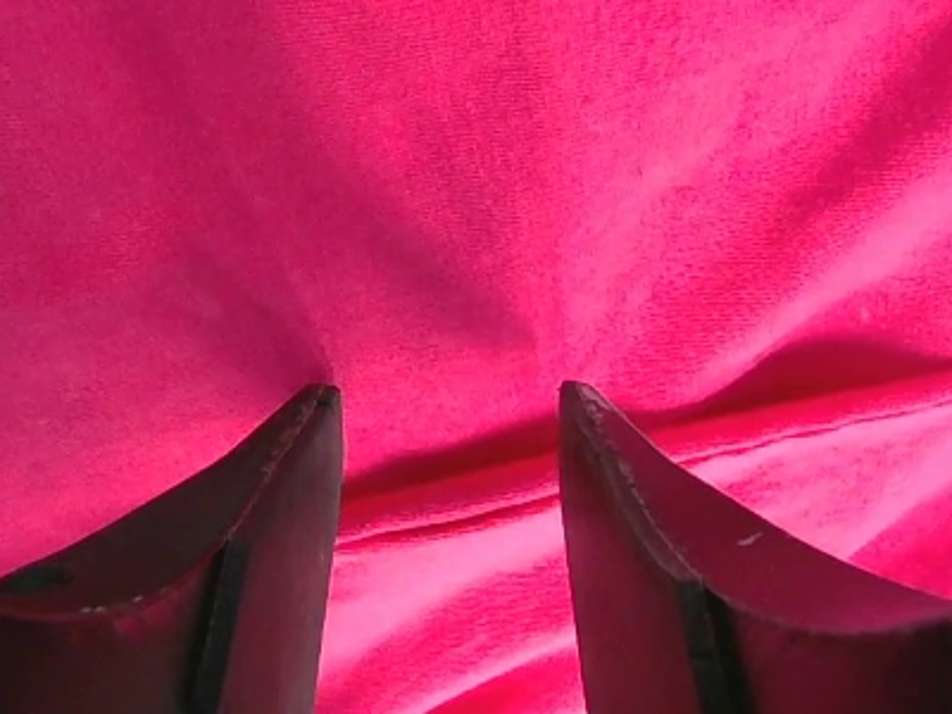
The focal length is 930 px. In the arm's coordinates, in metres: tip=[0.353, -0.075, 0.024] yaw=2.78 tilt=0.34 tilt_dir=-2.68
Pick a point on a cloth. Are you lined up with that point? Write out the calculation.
Cloth: at (151, 72)
Going straight down, the gripper lands at: (440, 390)
Gap right in the image ≈ -0.034 m
Gap up in the image ≈ 0.060 m
Image right, in the arm's axes = (cos(yaw), sin(yaw)) = (cos(2.78), sin(2.78)) = (-0.935, 0.354)
Image up, in the arm's axes = (-sin(yaw), cos(yaw)) = (-0.354, -0.935)
Move = gap right × image right + gap up × image up = -0.034 × (-0.935, 0.354) + 0.060 × (-0.354, -0.935) = (0.011, -0.068) m
New position = tip + move = (0.353, -0.075) + (0.011, -0.068) = (0.364, -0.143) m
Distance to move = √(0.011² + (-0.068)²) = 0.069 m
Lined up (within 0.02 m)? 0.069 ≥ 0.02, so no
